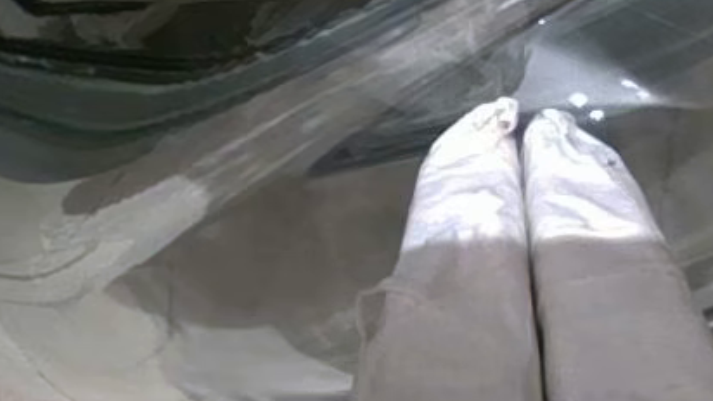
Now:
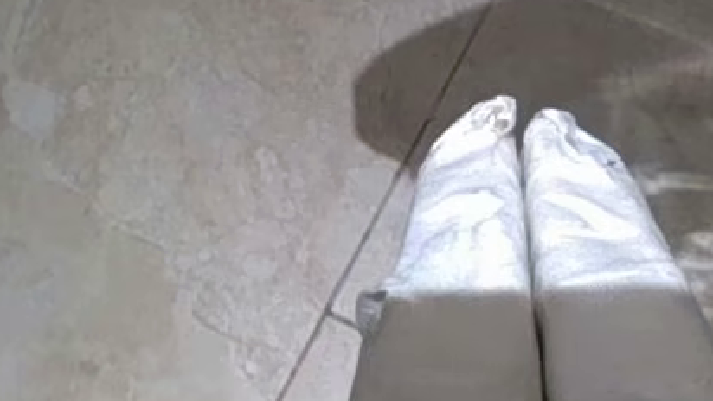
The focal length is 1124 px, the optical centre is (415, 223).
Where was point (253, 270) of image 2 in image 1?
out of view
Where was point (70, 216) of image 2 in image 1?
out of view
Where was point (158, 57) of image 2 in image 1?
out of view
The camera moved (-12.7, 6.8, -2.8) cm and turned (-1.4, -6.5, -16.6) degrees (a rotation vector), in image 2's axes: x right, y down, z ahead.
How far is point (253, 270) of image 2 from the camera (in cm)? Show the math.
Match in image 1: out of view, so can't triangulate
Depth by eye ≈ 80.9 cm
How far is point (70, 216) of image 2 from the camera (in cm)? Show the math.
Match in image 1: out of view, so can't triangulate
Depth by eye ≈ 83.1 cm
